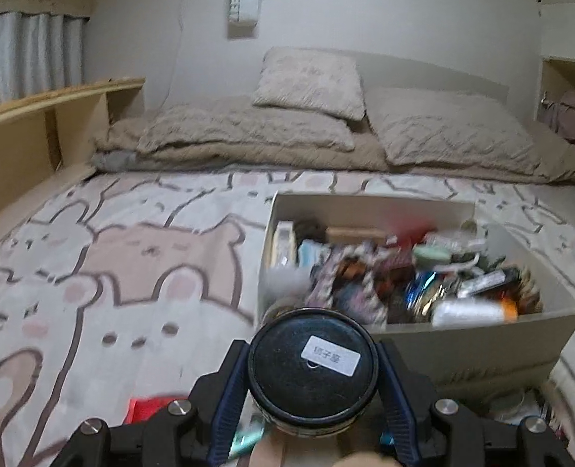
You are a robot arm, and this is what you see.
- the spot at pixel (x=407, y=99) camera depth (cm): 103.4
- farther item, the spot at pixel (x=534, y=355) vs the spot at pixel (x=396, y=426): spot at pixel (x=534, y=355)
- the spot at pixel (x=77, y=313) distance from viewpoint (cm): 34.6
- straight-line distance the spot at pixel (x=452, y=250) to the spot at pixel (x=407, y=99) (cm): 90.4
- the spot at pixel (x=181, y=78) distance from viewpoint (cm): 118.0
- the spot at pixel (x=452, y=250) range from camera (cm): 34.4
- the spot at pixel (x=340, y=74) distance from lens (cm): 101.4
